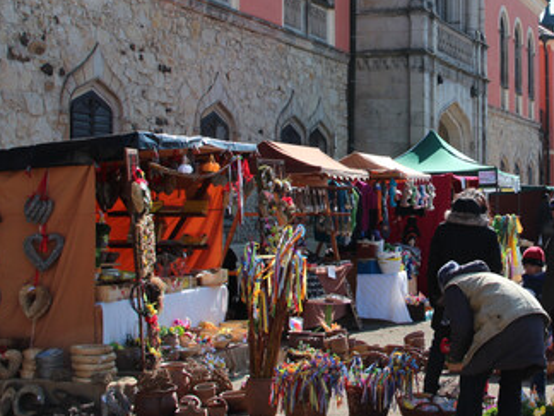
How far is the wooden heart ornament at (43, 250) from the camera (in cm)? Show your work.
Edges: (22, 248), (63, 248)
Actual span ≈ 32.3 cm
Span in pixels = 63 − 22 = 41 px
Focal length ≈ 1030 px
Distance from the camera = focal length × actual span ÷ span in pixels = 1030 × 32.3 ÷ 41 = 811.4 cm
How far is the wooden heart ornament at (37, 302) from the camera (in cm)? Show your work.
Edges: (35, 285), (35, 321)
Actual span ≈ 28.1 cm
Span in pixels = 321 − 285 = 36 px
Distance from the camera = focal length × actual span ÷ span in pixels = 1030 × 28.1 ÷ 36 = 804.0 cm
